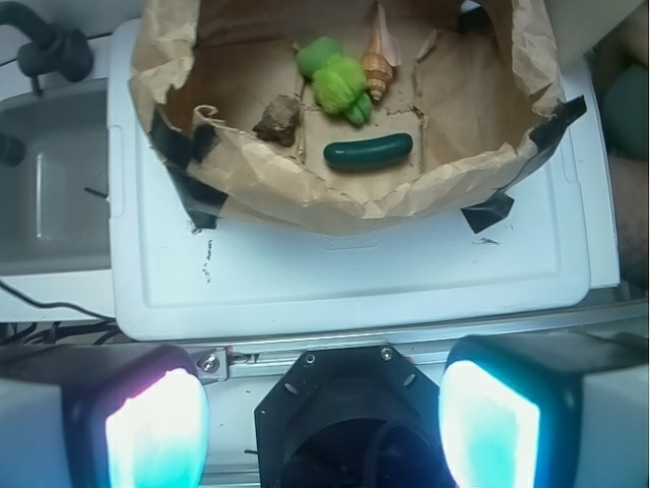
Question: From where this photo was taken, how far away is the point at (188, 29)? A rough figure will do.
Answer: 18 centimetres

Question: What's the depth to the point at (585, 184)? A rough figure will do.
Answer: 27 centimetres

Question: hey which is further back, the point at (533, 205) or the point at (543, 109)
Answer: the point at (533, 205)

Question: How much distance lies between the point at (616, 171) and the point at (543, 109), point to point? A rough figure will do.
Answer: 18 centimetres

